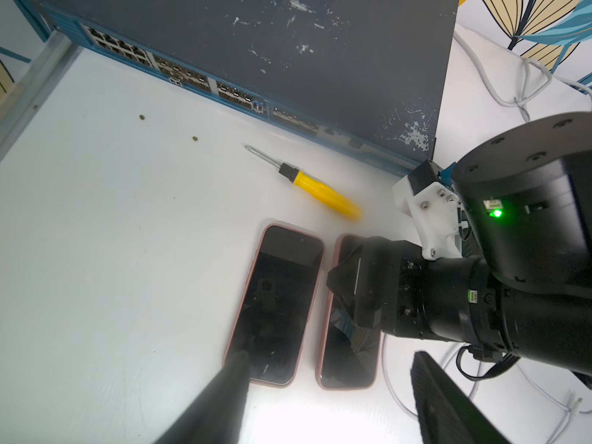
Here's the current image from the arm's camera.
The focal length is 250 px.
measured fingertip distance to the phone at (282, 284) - 7 inches
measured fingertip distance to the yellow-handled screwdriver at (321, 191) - 9 inches
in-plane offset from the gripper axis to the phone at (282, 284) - 2 inches left, then 4 inches down
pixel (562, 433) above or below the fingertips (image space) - below
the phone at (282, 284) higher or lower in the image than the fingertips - higher
